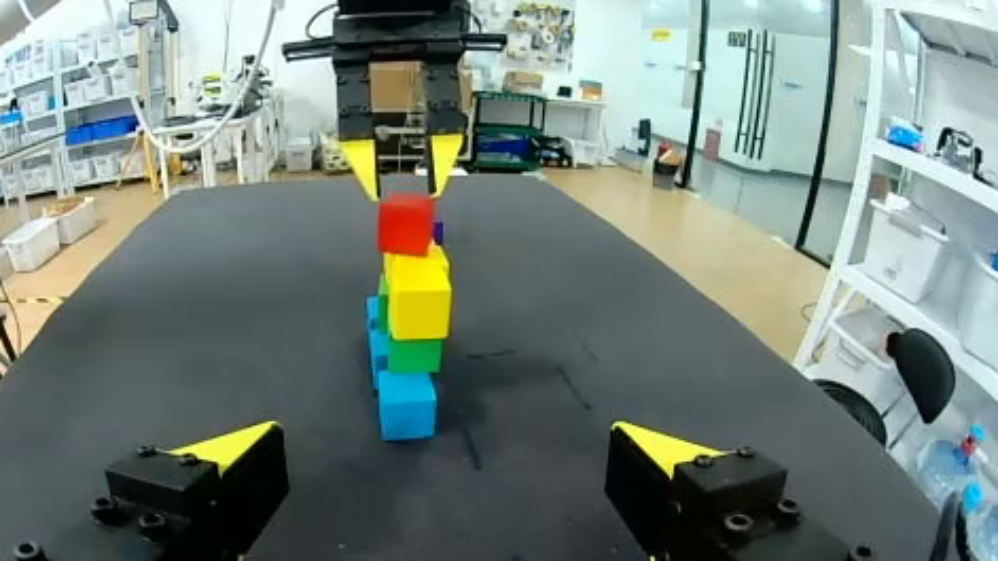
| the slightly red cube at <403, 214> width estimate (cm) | 3.0 |
